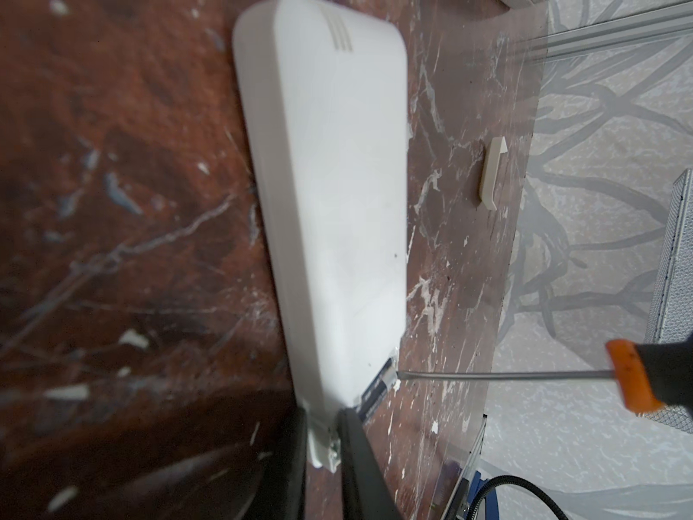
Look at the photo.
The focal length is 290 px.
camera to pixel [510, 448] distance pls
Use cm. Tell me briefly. Looking through the camera, pixel [510, 448] is about 63.7 cm away.
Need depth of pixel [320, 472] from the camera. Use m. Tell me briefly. Pixel [320, 472] has a depth from the camera of 0.114 m.
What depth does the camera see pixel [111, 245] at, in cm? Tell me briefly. The distance between the lens and pixel [111, 245] is 4.6 cm.
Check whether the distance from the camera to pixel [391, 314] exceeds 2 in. yes
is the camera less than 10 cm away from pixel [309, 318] yes
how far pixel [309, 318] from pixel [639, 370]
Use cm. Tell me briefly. As the crow flies, pixel [309, 318] to pixel [639, 370] is 9.0 cm.
